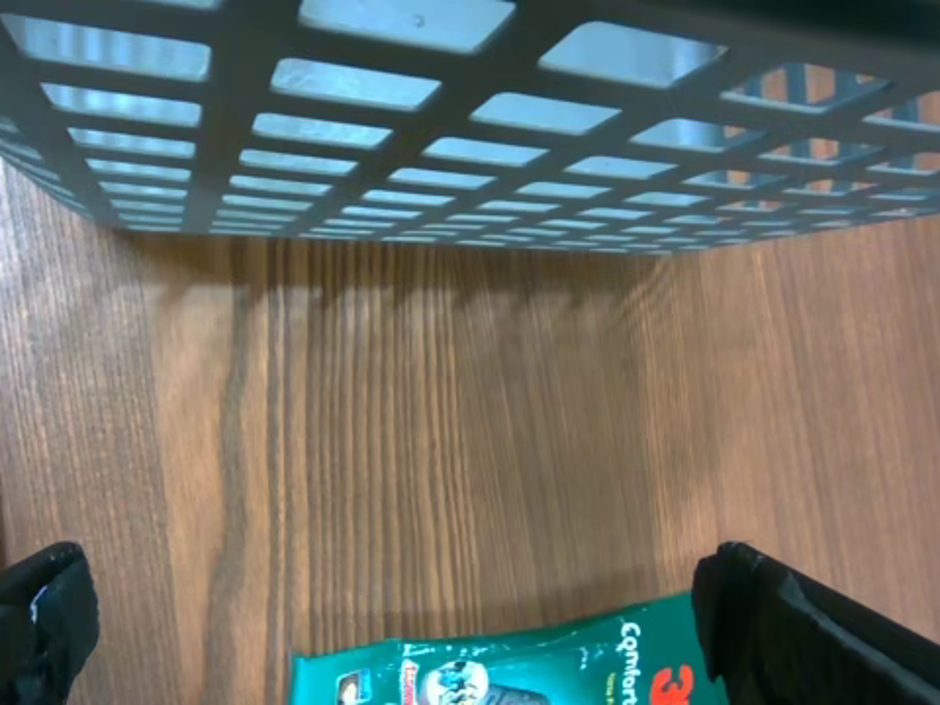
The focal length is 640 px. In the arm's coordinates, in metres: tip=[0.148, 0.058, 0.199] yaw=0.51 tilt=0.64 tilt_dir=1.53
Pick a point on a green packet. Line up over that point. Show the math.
Green packet: at (611, 658)
Spot straight below the gripper: (232, 459)
Gap right in the picture ≈ 0.201 m
Gap up in the picture ≈ -0.110 m
Picture right, in the arm's axes = (cos(yaw), sin(yaw)) = (cos(0.51), sin(0.51)) = (0.873, 0.488)
Picture up, in the arm's axes = (-sin(yaw), cos(yaw)) = (-0.488, 0.873)
Move = gap right × picture right + gap up × picture up = 0.201 × (0.873, 0.488) + (-0.110) × (-0.488, 0.873) = (0.229, 0.002) m
Target = tip + move = (0.148, 0.058) + (0.229, 0.002) = (0.377, 0.060) m
Length of the move = √(0.229² + 0.002²) = 0.229 m
Lined up already (within 0.02 m)? 0.229 ≥ 0.02, so no
